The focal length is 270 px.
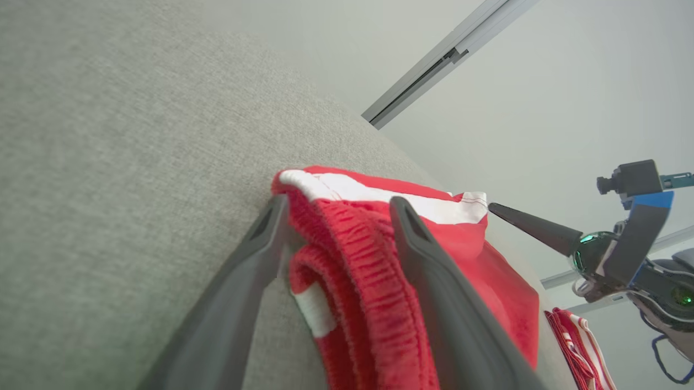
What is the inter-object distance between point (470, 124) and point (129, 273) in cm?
71.4

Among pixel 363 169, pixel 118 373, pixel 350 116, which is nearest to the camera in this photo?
pixel 118 373

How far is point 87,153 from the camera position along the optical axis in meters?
0.10

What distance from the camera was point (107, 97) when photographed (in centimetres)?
11.3

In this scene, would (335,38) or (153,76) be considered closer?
(153,76)

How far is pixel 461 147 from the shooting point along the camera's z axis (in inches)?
27.90

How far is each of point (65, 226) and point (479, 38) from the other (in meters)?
0.65

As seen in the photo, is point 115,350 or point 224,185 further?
point 224,185

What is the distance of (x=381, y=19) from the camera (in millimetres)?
504

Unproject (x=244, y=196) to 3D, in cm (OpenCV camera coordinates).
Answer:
(-5.2, 0.1, 13.6)

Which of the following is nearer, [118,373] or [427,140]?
[118,373]

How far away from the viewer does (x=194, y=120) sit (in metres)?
0.14

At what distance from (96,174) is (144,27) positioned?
0.361 ft

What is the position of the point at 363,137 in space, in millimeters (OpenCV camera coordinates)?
(18, -63, 290)

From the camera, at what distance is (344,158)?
22.6 cm

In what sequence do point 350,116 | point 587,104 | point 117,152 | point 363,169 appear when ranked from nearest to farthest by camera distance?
point 117,152, point 363,169, point 350,116, point 587,104

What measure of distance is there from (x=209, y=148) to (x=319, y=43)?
494mm

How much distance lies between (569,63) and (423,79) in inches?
11.89

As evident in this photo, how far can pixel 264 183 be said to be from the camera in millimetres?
149

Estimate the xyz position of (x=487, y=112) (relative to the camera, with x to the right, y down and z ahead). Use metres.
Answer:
(0.335, -0.198, 0.634)

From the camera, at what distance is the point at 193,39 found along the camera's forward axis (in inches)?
6.98

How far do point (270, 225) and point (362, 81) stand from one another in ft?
1.88

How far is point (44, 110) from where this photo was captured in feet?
0.31
